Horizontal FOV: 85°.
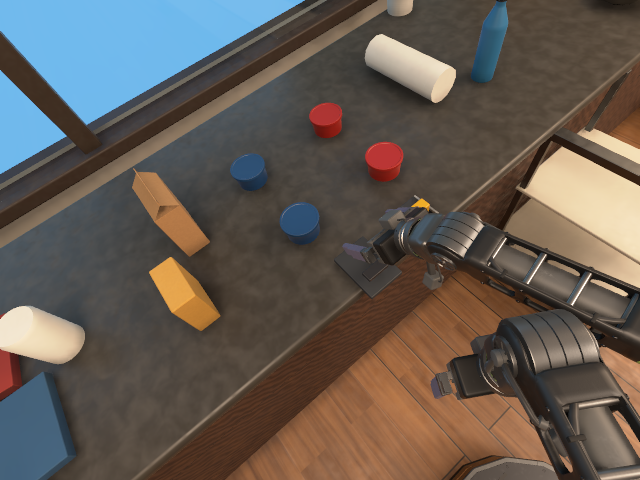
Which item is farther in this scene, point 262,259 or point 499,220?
point 499,220

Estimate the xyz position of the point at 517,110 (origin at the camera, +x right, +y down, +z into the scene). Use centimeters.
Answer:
(59.8, -39.2, 105.4)

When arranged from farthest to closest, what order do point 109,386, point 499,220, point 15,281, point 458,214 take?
point 499,220 → point 15,281 → point 109,386 → point 458,214

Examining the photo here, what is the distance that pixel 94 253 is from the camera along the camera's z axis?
1.022 m

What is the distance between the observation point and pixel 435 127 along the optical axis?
1.070m

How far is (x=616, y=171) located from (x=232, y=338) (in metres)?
1.131

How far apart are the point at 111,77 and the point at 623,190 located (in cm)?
187.2

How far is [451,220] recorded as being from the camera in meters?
0.469

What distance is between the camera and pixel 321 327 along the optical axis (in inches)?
31.99

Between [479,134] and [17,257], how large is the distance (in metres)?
1.442

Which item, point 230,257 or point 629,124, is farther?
point 629,124

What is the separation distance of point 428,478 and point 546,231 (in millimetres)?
1147

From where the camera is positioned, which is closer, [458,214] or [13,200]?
[458,214]

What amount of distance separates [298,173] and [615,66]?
1.044 metres

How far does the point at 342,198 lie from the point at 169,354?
0.595 m

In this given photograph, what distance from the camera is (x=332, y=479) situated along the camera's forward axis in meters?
1.416

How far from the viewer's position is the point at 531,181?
1.298m

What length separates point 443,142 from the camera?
40.70 inches

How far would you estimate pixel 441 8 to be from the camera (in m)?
1.398

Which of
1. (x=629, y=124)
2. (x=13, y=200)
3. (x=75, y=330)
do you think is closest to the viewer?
(x=75, y=330)

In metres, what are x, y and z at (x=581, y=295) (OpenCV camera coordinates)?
(0.287, 0.061, 0.382)

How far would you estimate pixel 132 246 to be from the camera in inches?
39.90

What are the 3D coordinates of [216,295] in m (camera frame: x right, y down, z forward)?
(-0.264, 0.142, 0.888)
